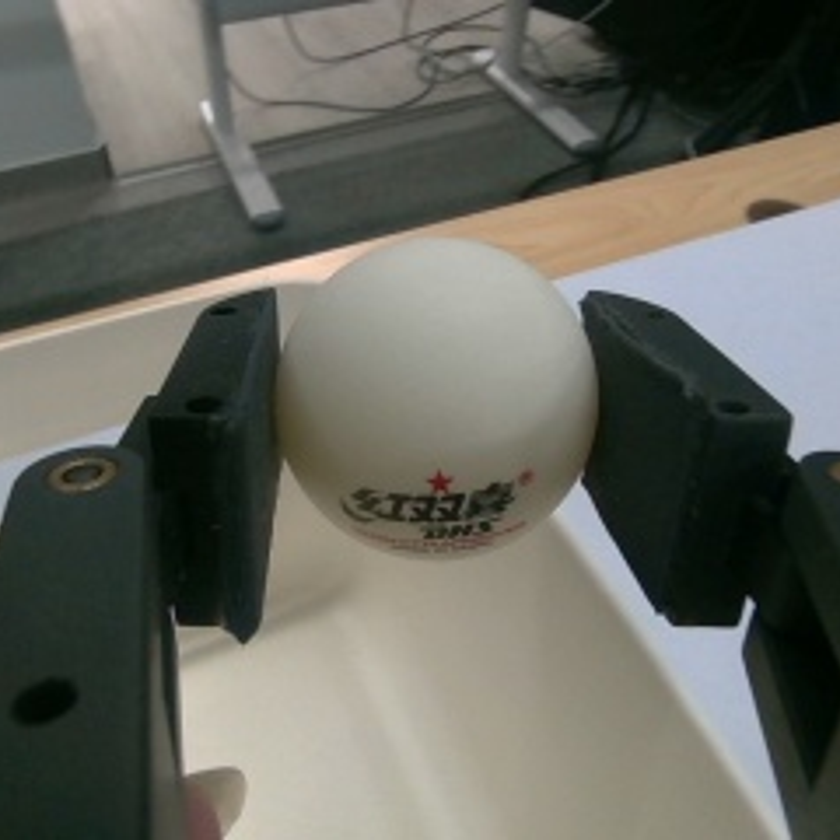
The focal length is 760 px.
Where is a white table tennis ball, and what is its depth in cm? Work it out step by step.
Location: (435, 362)
Edge pixels: (437, 239), (437, 558)
Size in the image = 558 - 239 = 319 px
Real size ≈ 4.4 cm
Distance from the camera = focal length * real size / size in the image = 760 * 4.4 / 319 = 10.5 cm
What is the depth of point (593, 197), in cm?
51.9
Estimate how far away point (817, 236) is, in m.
0.464
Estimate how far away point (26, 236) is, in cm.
151.1
